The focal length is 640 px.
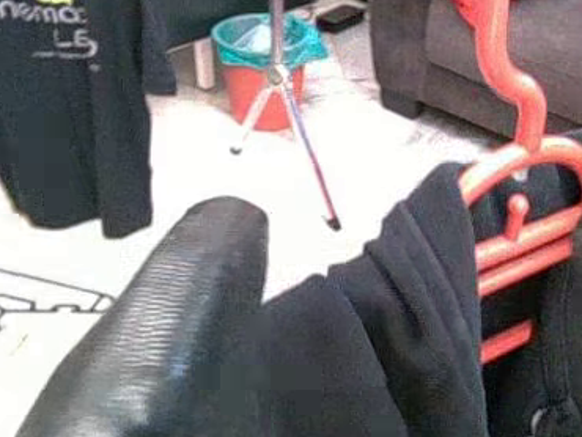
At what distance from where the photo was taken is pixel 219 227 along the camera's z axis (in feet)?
0.286

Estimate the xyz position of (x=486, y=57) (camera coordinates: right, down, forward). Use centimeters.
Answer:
(5.8, -4.8, 18.0)

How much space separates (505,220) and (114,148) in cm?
94.7

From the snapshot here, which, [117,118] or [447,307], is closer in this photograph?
[447,307]

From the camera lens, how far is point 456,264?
18.1 cm

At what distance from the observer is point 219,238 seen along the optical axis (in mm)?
85

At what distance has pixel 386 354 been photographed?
0.583 feet

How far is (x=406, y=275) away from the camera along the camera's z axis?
176 mm

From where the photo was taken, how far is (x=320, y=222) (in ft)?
4.424

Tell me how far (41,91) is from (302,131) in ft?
1.599

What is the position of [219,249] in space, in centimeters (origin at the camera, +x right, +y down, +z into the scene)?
(-0.9, 0.4, 8.3)

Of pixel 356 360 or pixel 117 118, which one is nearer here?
pixel 356 360

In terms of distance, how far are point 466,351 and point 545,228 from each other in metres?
0.067

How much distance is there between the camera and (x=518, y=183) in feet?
0.718

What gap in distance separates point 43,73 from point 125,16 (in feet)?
0.619

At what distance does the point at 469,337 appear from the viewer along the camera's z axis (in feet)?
0.584

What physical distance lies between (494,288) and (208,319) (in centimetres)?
17.2

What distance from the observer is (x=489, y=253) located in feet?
0.696

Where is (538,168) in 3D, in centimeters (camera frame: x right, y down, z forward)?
(9.0, -1.8, 22.1)

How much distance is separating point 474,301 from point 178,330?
133 mm
